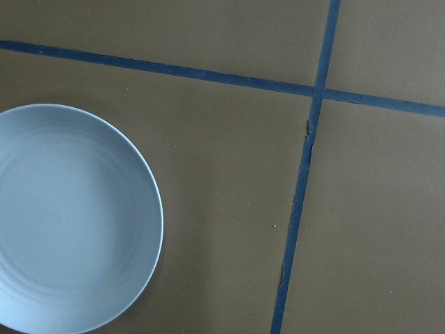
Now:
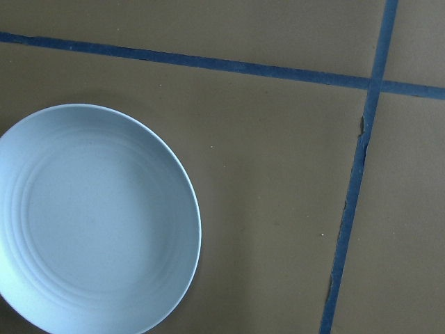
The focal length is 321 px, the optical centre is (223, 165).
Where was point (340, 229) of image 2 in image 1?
[290, 221]
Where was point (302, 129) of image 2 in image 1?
[256, 130]
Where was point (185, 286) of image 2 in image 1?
[148, 276]
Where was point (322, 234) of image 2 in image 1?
[274, 226]
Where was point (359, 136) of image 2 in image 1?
[305, 137]
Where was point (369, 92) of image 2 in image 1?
[313, 98]
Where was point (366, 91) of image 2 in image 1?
[310, 98]
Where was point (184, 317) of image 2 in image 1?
[147, 309]
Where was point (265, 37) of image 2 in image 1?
[223, 49]
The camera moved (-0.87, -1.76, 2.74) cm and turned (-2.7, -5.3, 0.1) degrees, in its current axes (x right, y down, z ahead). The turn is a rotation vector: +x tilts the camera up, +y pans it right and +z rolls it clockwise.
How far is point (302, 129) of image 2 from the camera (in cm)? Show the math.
Same point in image 1: (256, 130)
Lens distortion: small
With the camera's turn undone = (256, 130) rotated by (2.7, 5.3, -0.1) degrees = (287, 114)
Parallax in x = 287 - 302 = -15 px
Pixels from centre = 287 - 223 = 64 px
Depth = (focal length * move right - pixels from centre * move ahead) / parallax = (321 * (-0.87) - 64 * 2.74) / (-15) = (-279.27 - 175.36) / (-15) = -454.63 / (-15) = 30.3 cm
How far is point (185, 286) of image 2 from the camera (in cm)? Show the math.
Same point in image 1: (148, 276)
Lens distortion: small
With the camera's turn undone = (148, 276) rotated by (2.7, 5.3, -0.1) degrees = (180, 258)
Parallax in y = 258 - 286 = -28 px
Pixels from centre = 258 - 165 = 93 px
Depth = (focal length * move down - pixels from centre * move ahead) / parallax = (321 * (-1.76) - 93 * 2.74) / (-28) = (-564.96 - 254.82) / (-28) = -819.78 / (-28) = 29.3 cm
